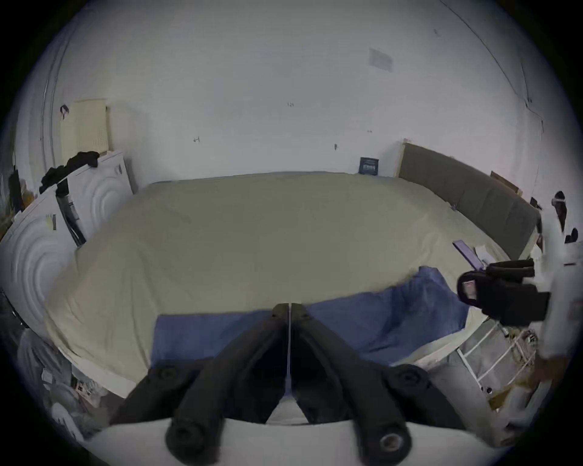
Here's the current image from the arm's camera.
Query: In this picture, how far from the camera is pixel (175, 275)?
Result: 34.9cm
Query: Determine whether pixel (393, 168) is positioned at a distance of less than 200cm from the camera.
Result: yes
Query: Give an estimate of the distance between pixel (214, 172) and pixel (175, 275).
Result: 95.0cm
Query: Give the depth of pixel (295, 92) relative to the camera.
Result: 86.7cm
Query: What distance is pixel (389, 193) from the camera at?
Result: 83.0cm
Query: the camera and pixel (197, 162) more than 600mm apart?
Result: yes
